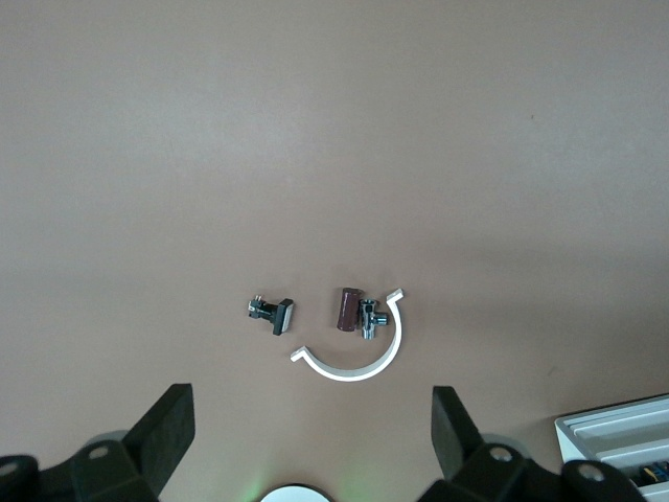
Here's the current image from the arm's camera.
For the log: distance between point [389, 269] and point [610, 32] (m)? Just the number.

0.435

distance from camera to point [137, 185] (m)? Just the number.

0.609

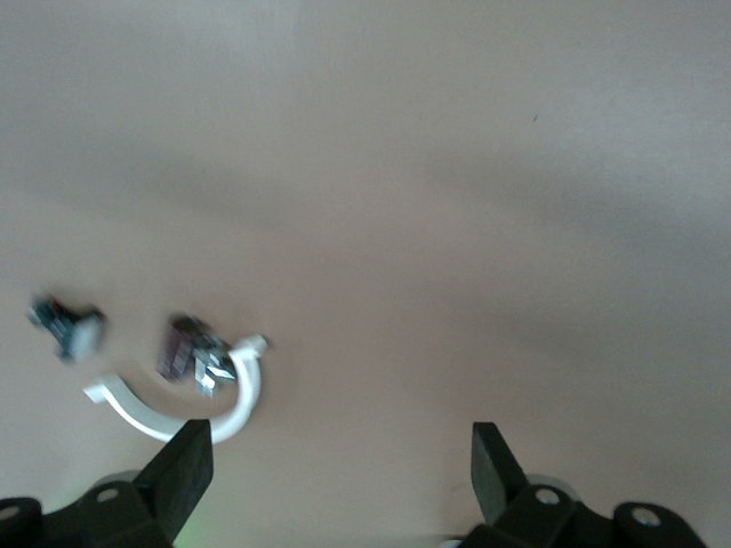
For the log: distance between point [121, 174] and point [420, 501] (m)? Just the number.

0.454

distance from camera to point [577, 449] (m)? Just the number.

0.453

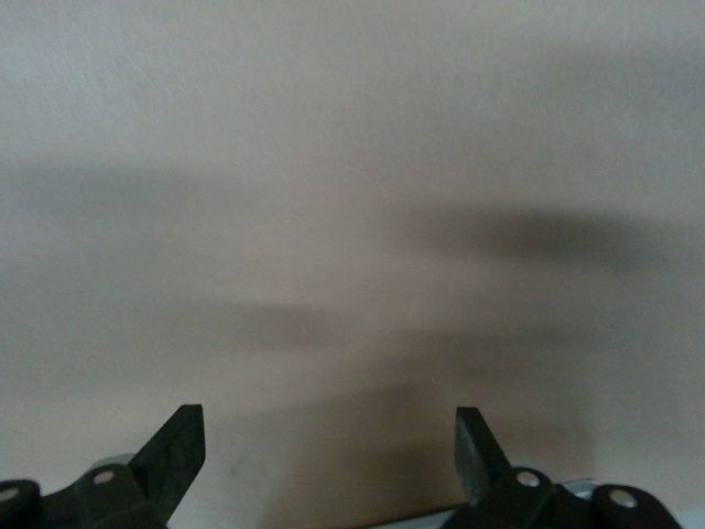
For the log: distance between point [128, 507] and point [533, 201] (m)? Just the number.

0.256

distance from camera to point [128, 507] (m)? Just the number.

0.090

